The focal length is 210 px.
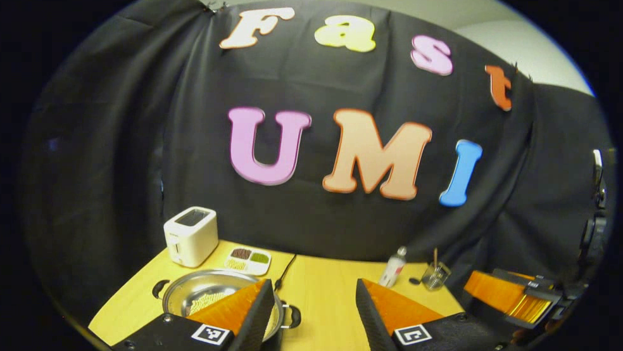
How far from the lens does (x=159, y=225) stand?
704 mm

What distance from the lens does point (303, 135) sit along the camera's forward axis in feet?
2.112

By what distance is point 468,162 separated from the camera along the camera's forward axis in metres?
0.593

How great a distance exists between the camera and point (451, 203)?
64.7 cm

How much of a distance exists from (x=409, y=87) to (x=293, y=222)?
0.704 metres

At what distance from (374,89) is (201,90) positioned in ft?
2.091

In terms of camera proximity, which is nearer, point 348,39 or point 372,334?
point 372,334

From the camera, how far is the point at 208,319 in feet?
0.226

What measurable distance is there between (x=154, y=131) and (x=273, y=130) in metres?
0.507

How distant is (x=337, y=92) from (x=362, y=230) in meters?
0.571

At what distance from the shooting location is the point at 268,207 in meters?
0.735

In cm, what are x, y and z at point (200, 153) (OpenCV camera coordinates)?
(-43.0, -10.7, 69.9)

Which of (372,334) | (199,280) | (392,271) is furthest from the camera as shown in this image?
(392,271)

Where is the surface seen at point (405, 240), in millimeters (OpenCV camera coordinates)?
(384, 294, 721)

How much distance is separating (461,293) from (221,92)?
1407mm

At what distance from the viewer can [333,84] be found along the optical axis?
23.97 inches

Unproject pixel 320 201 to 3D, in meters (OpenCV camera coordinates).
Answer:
(0.032, 0.104, 0.702)

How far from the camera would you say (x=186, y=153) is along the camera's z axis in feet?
2.316

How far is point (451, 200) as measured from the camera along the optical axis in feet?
2.113

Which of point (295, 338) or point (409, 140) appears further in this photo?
point (409, 140)

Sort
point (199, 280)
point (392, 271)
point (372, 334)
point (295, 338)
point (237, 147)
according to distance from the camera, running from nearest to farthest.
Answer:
point (372, 334) → point (295, 338) → point (199, 280) → point (392, 271) → point (237, 147)

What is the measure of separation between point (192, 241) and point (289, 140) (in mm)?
486
